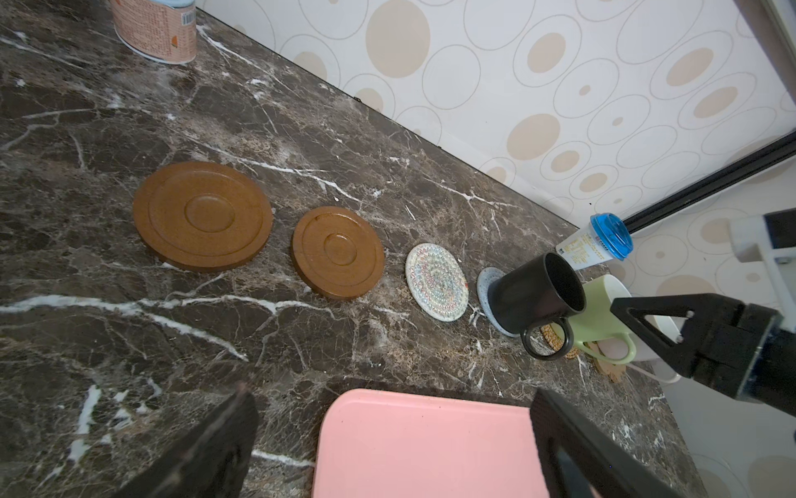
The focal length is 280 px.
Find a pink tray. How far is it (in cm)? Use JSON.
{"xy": [402, 445], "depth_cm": 26.4}
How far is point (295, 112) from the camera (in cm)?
39.4
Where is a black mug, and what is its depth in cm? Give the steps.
Location: (537, 294)
Opposite edges: (507, 330), (582, 287)
Apparent span = sqrt((582 - 507)^2 + (330 - 287)^2) = 86 px
Physical span: about 11.5 cm
Depth = focal length * physical span / apparent span = 280 * 11.5 / 86 = 37.4 cm
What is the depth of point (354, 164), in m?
0.409
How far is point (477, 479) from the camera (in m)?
0.288
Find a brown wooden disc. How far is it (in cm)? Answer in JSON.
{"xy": [202, 216], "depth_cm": 25.9}
